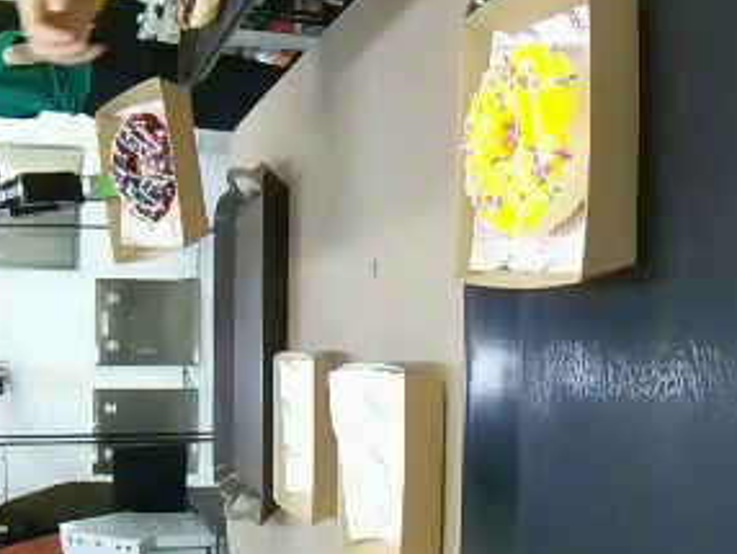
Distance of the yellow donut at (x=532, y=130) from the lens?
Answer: 42.1 cm.
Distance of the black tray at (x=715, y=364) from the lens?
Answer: 34.7 cm.
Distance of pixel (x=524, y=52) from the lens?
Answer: 43.7 cm.
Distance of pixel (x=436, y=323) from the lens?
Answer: 61.3 cm.
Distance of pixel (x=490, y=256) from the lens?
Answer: 46.7 cm.
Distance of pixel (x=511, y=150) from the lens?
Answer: 43.5 cm.
